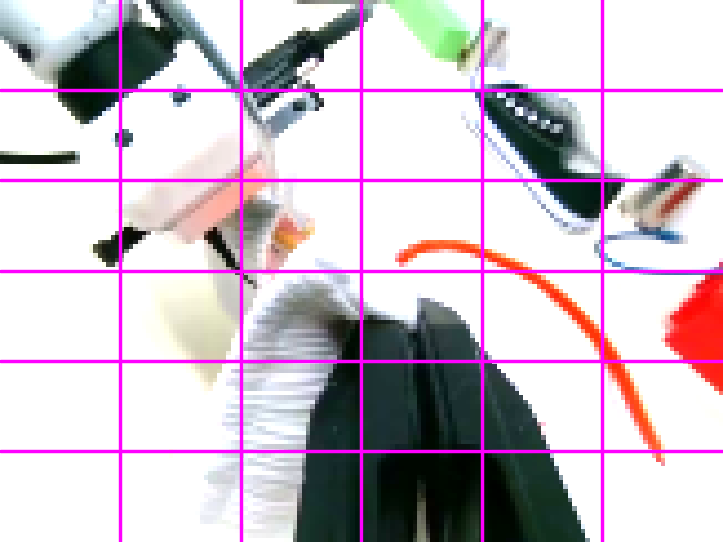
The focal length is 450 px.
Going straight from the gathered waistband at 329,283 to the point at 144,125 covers 0.099 meters.
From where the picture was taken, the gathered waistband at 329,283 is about 0.075 meters away.
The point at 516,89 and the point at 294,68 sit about 0.470 meters from each other.
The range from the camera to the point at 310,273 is 0.075 meters.
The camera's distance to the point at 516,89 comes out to 0.545 meters.
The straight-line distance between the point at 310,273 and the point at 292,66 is 0.111 meters.
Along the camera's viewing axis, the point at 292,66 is 0.156 meters out.
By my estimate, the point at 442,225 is 0.360 meters from the camera.
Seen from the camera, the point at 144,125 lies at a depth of 0.136 meters.
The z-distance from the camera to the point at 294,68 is 0.157 meters.
